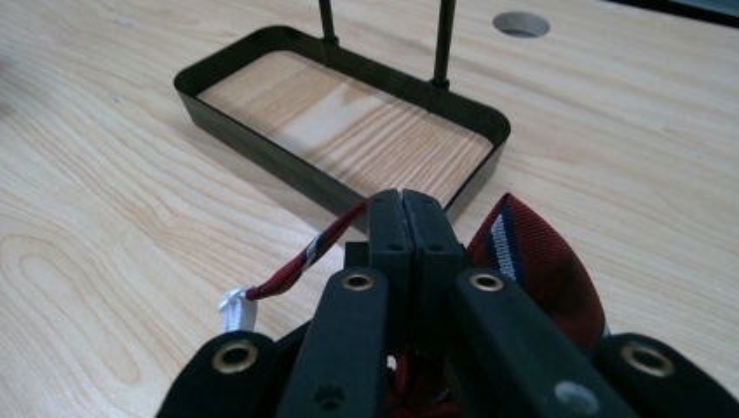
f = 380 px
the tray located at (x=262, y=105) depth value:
25.5 centimeters.
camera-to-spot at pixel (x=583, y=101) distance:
26.4 centimeters.
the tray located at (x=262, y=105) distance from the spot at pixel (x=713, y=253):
26.9 centimeters.
